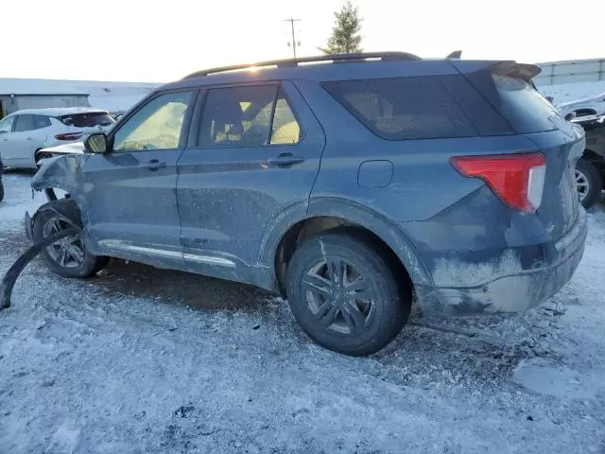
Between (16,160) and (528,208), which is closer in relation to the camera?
(528,208)

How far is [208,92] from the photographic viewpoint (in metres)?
3.70

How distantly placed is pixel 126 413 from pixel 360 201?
5.80 feet

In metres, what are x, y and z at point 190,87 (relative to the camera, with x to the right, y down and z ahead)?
(-0.87, -1.08, 3.81)

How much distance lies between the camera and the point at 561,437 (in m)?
2.39

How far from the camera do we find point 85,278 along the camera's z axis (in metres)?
4.86

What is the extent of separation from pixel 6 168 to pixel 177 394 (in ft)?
44.3

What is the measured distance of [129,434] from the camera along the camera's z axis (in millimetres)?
2529

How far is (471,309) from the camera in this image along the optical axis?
2.79m

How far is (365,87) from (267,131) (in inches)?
29.1

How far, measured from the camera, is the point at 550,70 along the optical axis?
3328 cm

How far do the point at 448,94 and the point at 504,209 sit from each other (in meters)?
0.74

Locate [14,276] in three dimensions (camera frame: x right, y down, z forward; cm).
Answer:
(-253, 44, 432)

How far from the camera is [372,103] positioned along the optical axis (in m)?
2.98

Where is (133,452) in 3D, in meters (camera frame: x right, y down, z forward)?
(-0.82, 1.10, 2.40)

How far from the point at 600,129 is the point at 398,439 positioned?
5856mm

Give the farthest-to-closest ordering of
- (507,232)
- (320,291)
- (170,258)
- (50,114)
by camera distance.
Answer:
(50,114)
(170,258)
(320,291)
(507,232)

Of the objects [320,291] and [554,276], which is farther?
[320,291]

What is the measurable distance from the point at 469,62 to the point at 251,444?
241cm

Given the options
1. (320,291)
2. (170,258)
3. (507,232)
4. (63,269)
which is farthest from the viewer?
(63,269)

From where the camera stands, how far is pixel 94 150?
421cm

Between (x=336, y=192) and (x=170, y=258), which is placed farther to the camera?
(x=170, y=258)

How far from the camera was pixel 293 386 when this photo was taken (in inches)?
115
